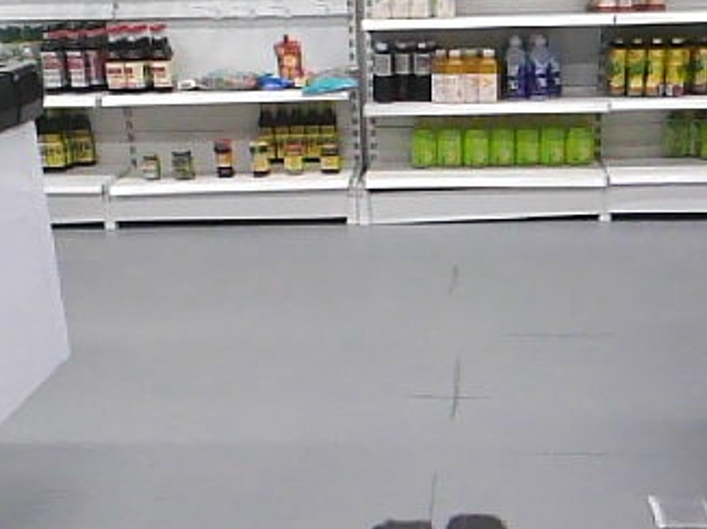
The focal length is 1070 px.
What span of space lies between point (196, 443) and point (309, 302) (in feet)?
3.112

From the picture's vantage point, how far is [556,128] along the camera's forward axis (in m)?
4.100

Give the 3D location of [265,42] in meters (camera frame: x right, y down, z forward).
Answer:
(-0.343, -0.871, 4.327)

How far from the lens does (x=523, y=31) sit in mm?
4110

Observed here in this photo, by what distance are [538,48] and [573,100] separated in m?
0.229

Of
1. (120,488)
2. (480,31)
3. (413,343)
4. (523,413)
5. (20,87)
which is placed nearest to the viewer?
(20,87)

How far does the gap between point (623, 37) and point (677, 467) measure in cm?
237.8

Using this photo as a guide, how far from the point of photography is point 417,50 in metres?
4.054

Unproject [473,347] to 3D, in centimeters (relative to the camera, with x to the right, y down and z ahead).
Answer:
(31.6, 22.1, 281.8)

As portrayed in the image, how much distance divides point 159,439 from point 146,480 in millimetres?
185

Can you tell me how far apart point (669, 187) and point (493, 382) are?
5.425ft

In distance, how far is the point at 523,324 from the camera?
9.760 feet

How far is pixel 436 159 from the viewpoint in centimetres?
418.1

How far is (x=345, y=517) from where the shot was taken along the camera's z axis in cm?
201.5

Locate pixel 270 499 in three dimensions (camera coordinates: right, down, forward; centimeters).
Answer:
(-16.5, 46.4, 210.5)

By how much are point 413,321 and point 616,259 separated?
876mm

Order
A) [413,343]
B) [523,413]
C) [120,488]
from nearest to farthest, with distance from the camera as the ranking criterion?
[120,488] → [523,413] → [413,343]

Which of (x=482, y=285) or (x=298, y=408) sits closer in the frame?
(x=298, y=408)

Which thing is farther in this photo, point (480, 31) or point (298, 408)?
point (480, 31)

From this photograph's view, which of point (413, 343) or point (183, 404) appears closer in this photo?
point (183, 404)

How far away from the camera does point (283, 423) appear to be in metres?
2.430

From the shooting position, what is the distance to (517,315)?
3054 millimetres

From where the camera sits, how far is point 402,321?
304.5 cm
